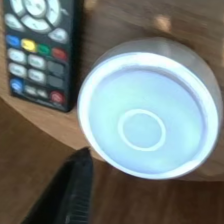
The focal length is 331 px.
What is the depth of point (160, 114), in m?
0.177
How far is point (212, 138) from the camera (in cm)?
18.2
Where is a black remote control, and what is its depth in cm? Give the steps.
Position in the image: (37, 36)
Edges: (5, 40), (78, 40)
Apparent size = 78 - 5 = 73 px
True size ≈ 5.1 cm
Distance = focal length · true size / apparent size = 331 · 5.1 / 73 = 23.1 cm
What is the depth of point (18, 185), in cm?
23.3
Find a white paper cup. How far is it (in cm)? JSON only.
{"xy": [149, 118], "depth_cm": 17.9}
